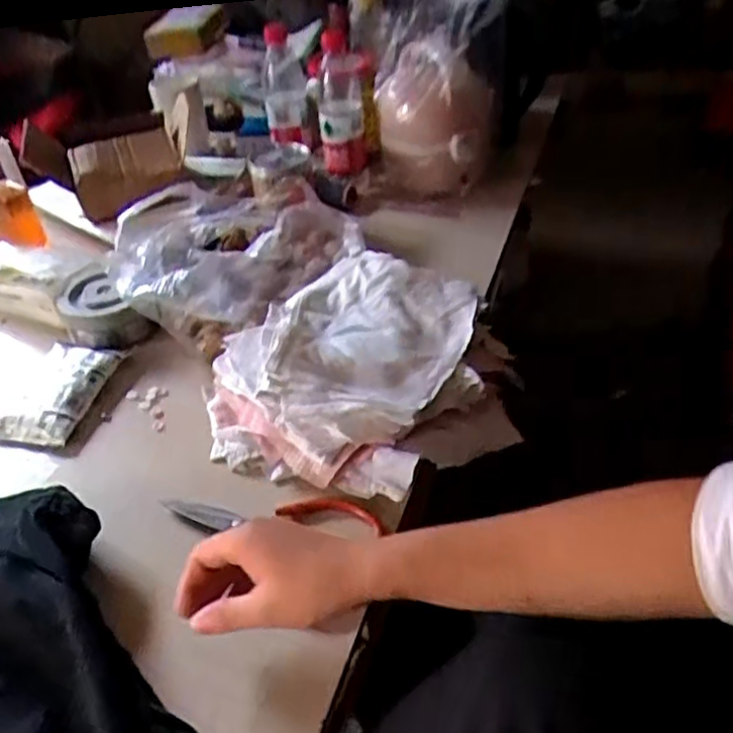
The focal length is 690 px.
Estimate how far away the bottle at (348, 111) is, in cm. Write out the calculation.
Opposite edges: (337, 28), (350, 176)
Actual span ≈ 21.8 cm
Apparent span = √((350 - 337)² + (176 - 28)²) = 149 px
Depth = focal length × actual span / apparent span = 690 × 21.8 / 149 = 101.0 cm
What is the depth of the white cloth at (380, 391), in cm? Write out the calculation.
Opposite edges: (210, 432), (519, 434)
Actual span ≈ 29.7 cm
Apparent span = √((519 - 210)² + (434 - 432)²) = 309 px
Depth = focal length × actual span / apparent span = 690 × 29.7 / 309 = 66.3 cm
